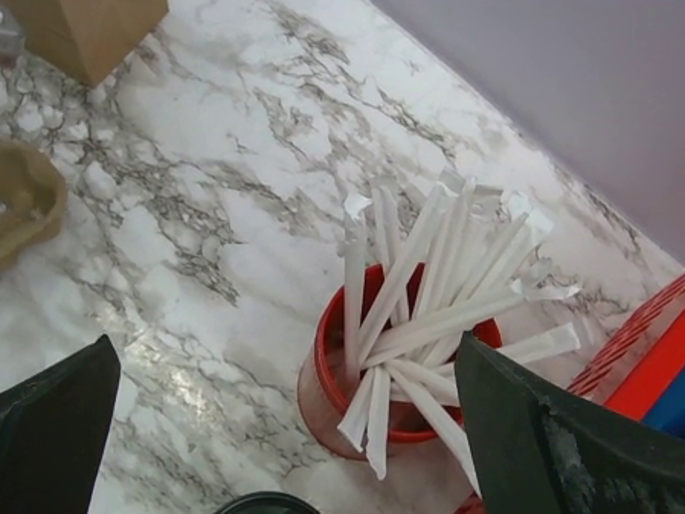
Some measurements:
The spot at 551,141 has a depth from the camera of 23.6 in.
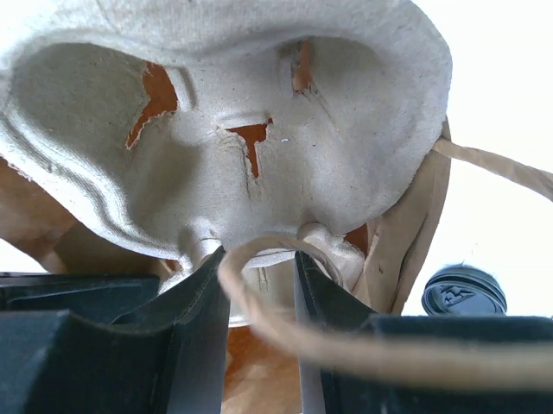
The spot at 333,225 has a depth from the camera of 5.4 in.
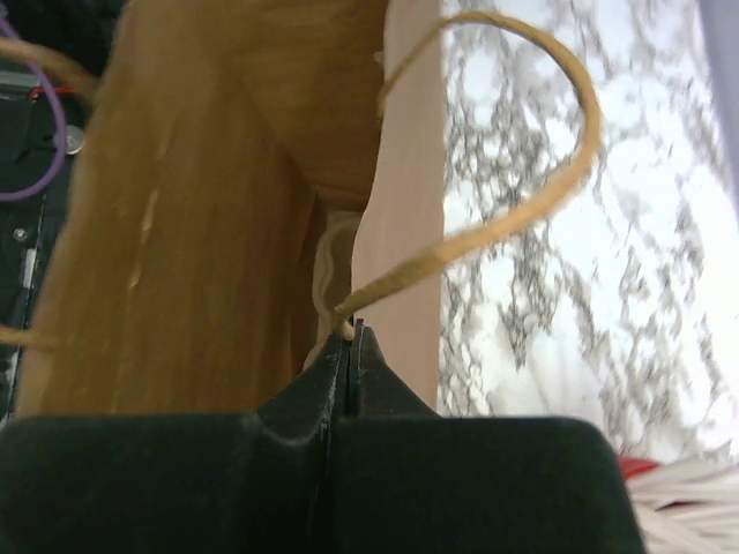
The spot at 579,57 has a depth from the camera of 23.5 in.
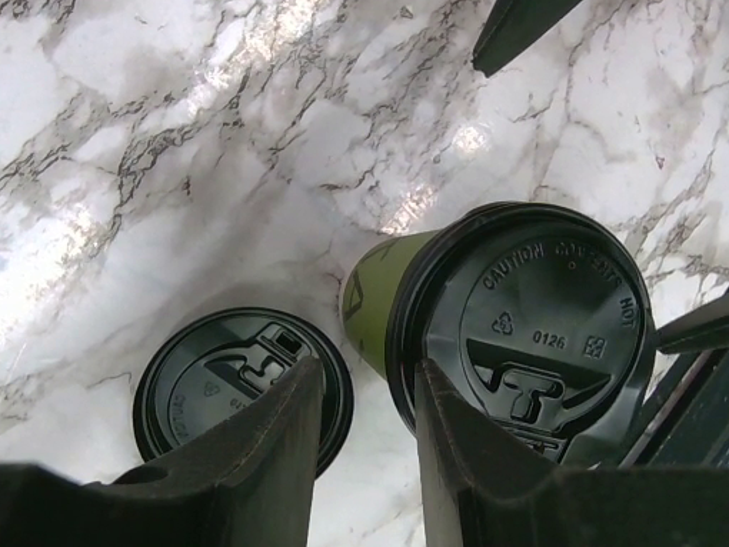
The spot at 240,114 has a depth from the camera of 9.8 in.
